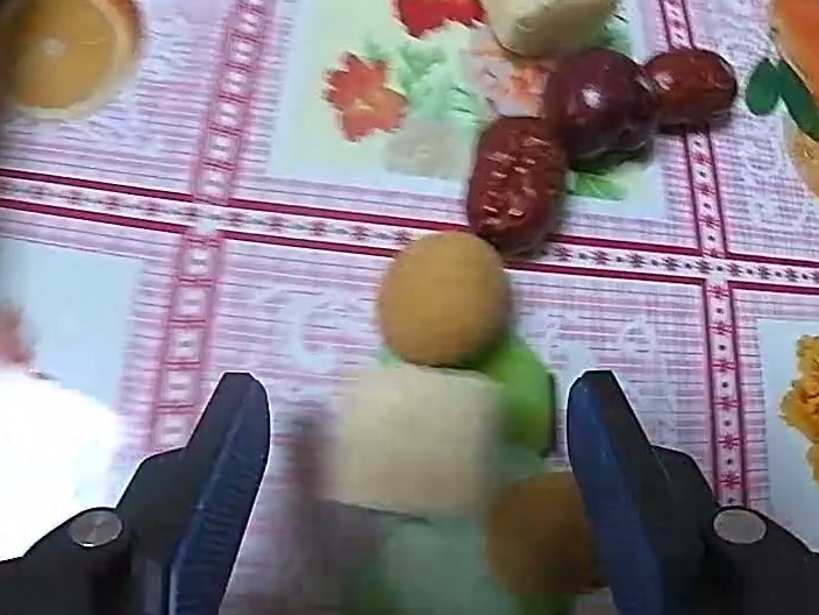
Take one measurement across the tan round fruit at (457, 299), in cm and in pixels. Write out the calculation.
Physical span ≈ 2.6 cm
Endpoints: (377, 299), (508, 299)
Span in the image = 508 - 377 = 131 px
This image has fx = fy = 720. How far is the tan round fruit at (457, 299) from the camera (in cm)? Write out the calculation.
Distance from the camera = focal length × physical span / span in the image = 720 × 2.6 / 131 = 14.3 cm
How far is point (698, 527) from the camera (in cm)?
7.6
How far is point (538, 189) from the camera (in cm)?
15.2
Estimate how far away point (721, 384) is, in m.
0.156
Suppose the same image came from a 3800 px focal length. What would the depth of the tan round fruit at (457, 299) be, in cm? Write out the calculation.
Distance from the camera = focal length × physical span / span in the image = 3800 × 2.6 / 131 = 75.4 cm
